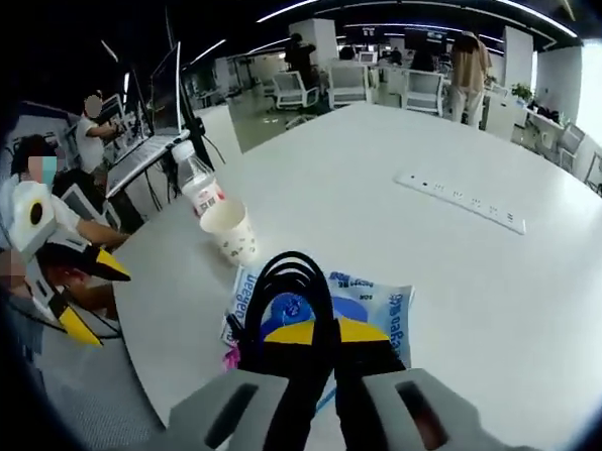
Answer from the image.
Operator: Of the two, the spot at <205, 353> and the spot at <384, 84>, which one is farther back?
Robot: The spot at <384, 84>.
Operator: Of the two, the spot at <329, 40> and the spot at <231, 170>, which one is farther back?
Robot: The spot at <329, 40>.
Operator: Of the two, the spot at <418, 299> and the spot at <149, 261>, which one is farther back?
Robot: The spot at <149, 261>.
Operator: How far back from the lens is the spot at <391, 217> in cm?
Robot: 32.3 centimeters.
